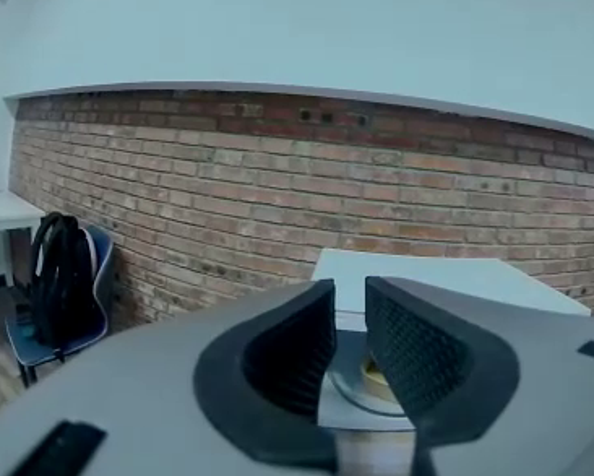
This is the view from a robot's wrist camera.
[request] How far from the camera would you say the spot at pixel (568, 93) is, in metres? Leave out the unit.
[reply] 0.416
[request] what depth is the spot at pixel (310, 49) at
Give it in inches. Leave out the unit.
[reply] 23.2
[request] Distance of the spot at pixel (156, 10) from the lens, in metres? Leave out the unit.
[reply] 0.666
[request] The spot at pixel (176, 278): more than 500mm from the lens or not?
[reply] Yes
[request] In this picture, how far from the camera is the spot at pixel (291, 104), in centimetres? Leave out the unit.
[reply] 76.6
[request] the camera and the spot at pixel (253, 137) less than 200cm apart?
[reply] Yes
